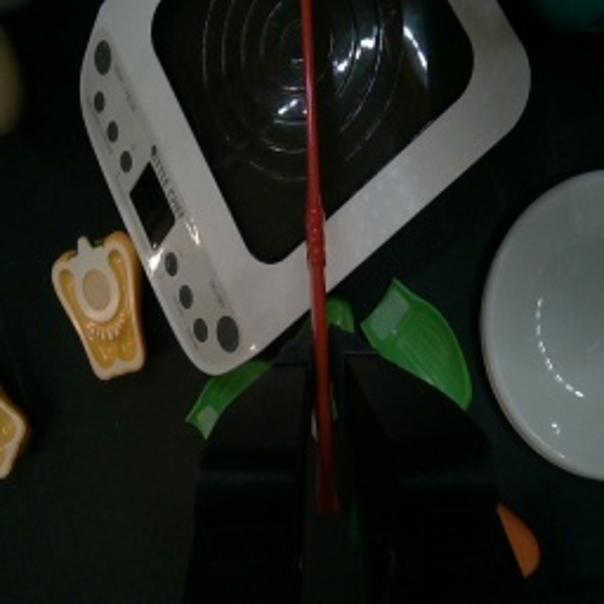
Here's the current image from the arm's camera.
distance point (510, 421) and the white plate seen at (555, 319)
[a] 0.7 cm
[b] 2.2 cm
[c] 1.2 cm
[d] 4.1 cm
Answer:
[d] 4.1 cm
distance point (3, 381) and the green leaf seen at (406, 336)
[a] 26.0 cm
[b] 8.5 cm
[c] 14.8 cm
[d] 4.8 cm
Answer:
[a] 26.0 cm
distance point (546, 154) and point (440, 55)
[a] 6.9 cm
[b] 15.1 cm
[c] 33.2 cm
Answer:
[a] 6.9 cm
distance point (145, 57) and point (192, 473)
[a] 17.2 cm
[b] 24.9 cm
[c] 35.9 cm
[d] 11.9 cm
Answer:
[a] 17.2 cm
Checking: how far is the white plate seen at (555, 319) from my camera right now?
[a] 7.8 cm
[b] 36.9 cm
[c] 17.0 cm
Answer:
[c] 17.0 cm
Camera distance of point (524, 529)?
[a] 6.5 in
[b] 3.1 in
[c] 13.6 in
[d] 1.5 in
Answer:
[a] 6.5 in
